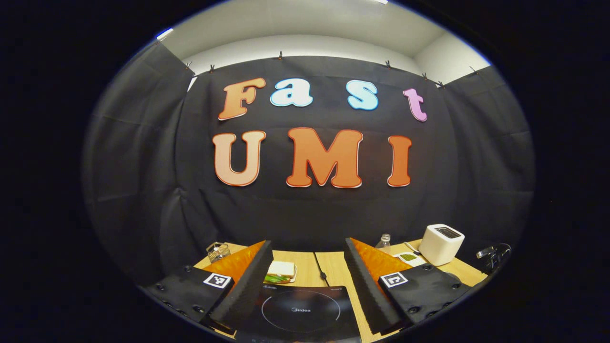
Operator: Assess if point (x=412, y=237) is at a larger distance from the camera than point (x=199, y=263).
Robot: yep
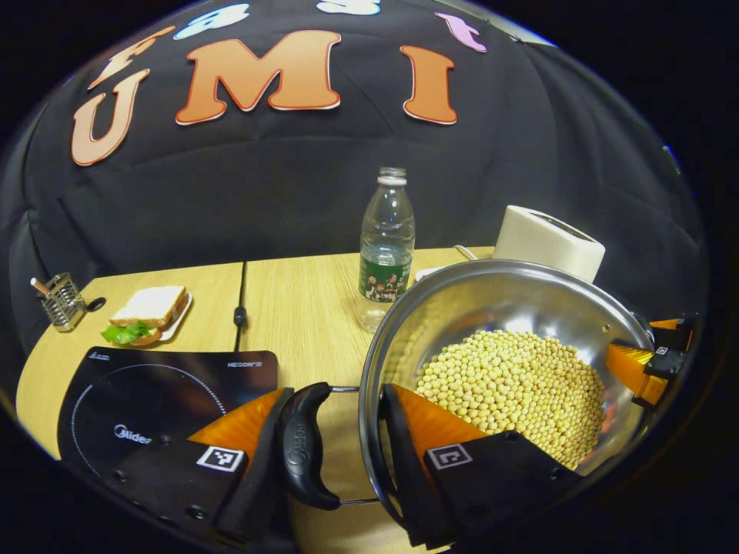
Operator: Assess if point (x=533, y=251) is at a larger distance from the camera than point (x=295, y=195).
Robot: nope
